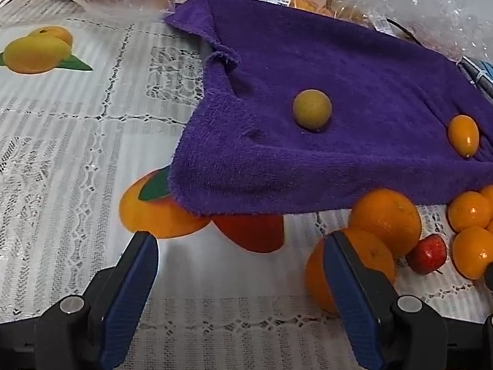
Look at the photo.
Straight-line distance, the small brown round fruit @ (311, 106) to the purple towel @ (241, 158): 8.9 cm.
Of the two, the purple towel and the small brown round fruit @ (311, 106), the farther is the small brown round fruit.
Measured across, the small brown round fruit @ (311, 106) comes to 2.6 cm.
